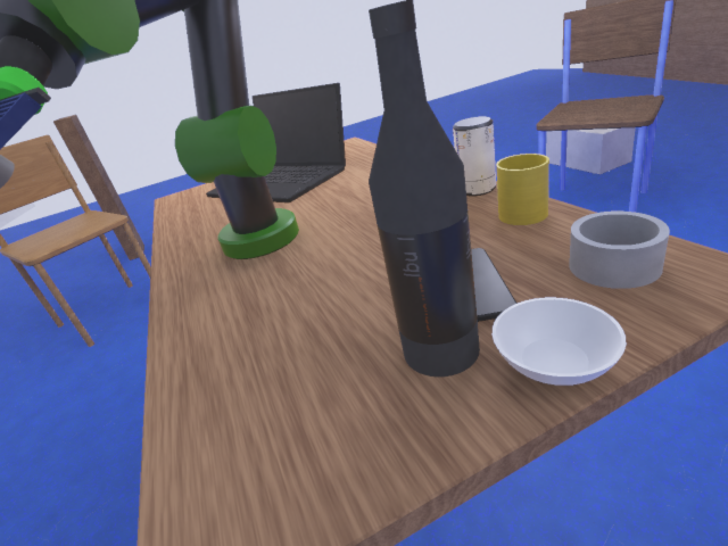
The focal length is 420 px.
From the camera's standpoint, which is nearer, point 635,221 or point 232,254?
point 635,221

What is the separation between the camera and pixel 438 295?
0.347 m

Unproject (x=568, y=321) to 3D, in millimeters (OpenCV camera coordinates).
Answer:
(194, 46, 399)

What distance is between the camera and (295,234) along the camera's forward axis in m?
0.740

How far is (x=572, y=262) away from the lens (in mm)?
485

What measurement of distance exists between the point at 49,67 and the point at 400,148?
1.213 feet

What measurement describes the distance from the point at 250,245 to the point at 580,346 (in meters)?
0.506

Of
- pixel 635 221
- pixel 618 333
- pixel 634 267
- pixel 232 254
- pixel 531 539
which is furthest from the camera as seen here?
pixel 531 539

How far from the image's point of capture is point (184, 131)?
646 mm

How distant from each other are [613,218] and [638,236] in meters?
0.033

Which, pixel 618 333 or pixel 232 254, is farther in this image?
pixel 232 254

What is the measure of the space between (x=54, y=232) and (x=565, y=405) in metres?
2.295

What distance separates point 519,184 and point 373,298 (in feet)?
0.863

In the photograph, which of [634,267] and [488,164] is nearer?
[634,267]

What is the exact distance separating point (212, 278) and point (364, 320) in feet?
1.013

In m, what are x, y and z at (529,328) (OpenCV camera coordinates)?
(0.161, 0.054, 0.408)

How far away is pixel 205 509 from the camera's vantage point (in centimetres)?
32.6

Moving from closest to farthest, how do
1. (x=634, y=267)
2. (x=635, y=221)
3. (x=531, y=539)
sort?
(x=634, y=267)
(x=635, y=221)
(x=531, y=539)

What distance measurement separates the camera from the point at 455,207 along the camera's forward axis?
31.8 centimetres

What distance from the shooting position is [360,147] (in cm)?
122.6

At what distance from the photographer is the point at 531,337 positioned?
0.405 m

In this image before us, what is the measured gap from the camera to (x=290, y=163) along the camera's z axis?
3.781 feet

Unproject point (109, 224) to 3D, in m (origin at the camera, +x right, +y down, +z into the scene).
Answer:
(-1.141, -0.217, 1.887)
